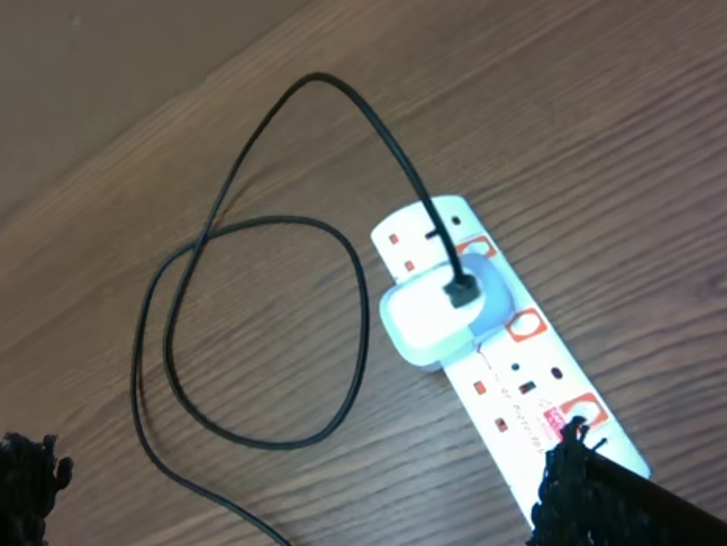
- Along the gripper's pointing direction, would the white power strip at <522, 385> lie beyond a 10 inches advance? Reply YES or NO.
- NO
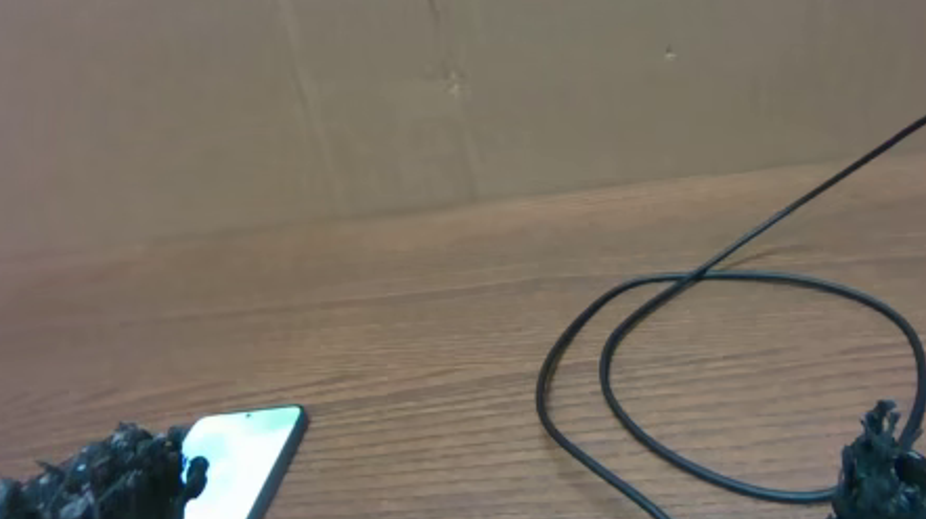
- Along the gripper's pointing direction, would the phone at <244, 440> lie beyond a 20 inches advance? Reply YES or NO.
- NO
